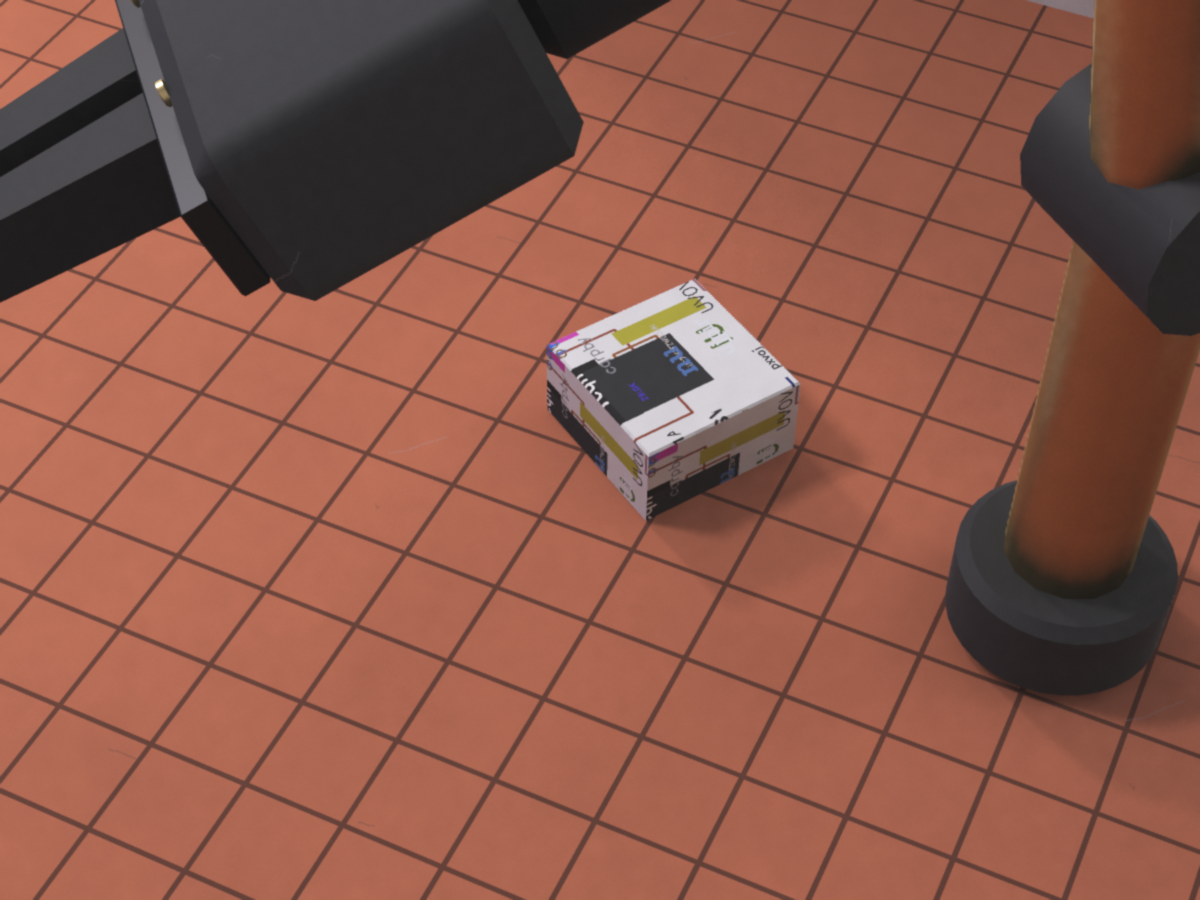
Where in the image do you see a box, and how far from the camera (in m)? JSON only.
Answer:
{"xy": [671, 397], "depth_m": 0.740}

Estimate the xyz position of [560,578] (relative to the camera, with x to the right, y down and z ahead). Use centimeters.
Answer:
(-1.4, 4.4, 72.9)

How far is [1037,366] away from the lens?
0.801 metres

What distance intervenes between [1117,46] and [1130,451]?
14.7 cm

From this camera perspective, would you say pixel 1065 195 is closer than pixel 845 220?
Yes

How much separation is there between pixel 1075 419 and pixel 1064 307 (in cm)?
3.6

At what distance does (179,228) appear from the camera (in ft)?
2.785

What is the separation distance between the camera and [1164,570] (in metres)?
0.689

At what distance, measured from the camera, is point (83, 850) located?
653 millimetres

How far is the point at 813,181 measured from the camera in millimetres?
873

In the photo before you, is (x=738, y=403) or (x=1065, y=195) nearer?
(x=1065, y=195)

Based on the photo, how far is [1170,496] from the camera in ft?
2.485

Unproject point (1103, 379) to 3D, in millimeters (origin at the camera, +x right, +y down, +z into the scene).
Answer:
(145, -20, 610)

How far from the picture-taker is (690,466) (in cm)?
74.0

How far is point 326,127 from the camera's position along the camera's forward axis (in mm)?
352

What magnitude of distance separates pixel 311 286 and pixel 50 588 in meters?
0.383

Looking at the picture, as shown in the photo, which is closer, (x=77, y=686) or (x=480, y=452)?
(x=77, y=686)

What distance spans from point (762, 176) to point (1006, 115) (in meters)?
0.114
